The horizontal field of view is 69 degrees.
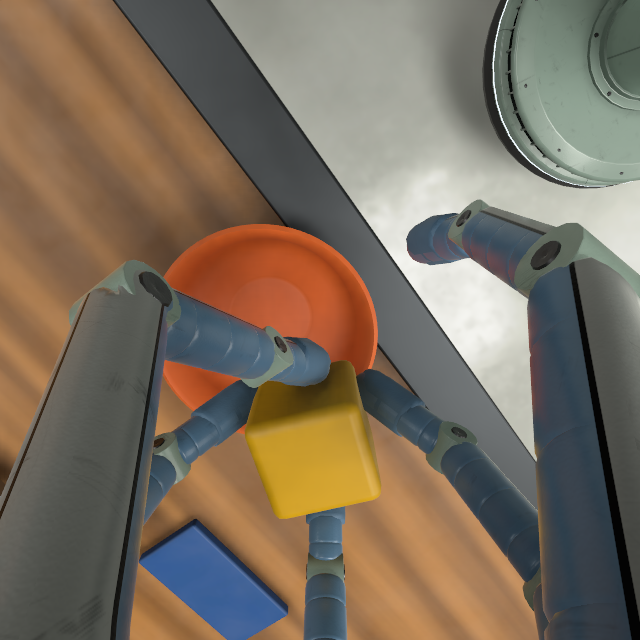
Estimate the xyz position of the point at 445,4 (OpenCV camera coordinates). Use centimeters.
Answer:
(25.8, -64.9, 95.3)

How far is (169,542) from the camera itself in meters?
0.30

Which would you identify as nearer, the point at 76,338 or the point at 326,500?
the point at 76,338

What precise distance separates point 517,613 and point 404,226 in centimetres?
87.2

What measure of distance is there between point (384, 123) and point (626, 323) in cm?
106.0

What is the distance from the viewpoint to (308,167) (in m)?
0.23

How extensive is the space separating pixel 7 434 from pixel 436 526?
28.1cm

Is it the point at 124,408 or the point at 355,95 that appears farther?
the point at 355,95

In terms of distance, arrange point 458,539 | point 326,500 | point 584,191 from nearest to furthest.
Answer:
point 326,500
point 458,539
point 584,191

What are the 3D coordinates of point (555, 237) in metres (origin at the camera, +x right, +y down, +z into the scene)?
(0.039, -0.014, 0.078)

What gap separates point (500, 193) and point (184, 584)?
1.03 metres

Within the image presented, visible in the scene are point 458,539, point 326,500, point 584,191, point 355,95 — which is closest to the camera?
point 326,500

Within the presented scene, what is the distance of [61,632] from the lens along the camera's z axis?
3.8cm

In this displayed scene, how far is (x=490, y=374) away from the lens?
1.22 metres

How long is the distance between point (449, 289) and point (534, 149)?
39.1 cm

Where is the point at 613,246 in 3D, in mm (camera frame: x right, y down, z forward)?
(711, -178, 1123)

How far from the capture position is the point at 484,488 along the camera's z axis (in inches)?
5.05

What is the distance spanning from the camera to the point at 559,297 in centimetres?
6.7

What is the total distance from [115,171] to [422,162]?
923mm

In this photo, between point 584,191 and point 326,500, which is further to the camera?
point 584,191

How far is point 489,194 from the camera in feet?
3.53

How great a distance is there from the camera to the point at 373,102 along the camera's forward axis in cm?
100.8

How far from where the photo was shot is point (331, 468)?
0.15 metres
